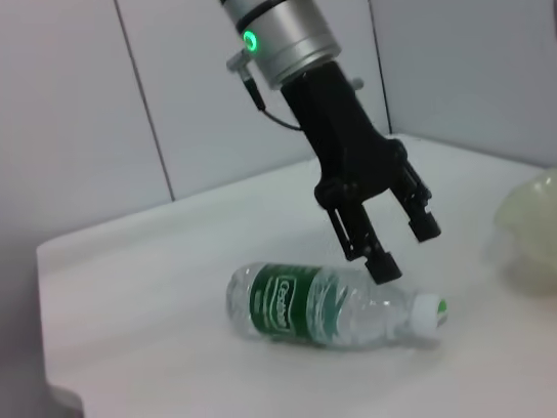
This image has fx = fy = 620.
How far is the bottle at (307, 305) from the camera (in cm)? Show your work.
Actual size ≈ 18.1 cm
Opposite edges: (226, 300), (445, 315)
Size in the image = √((445 − 226)² + (315 − 300)²) = 220 px
Distance from the camera = focal length × actual size / size in the image = 620 × 18.1 / 220 = 51.0 cm
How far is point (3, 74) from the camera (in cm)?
81.4
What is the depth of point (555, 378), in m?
0.412
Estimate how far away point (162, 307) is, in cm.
61.5
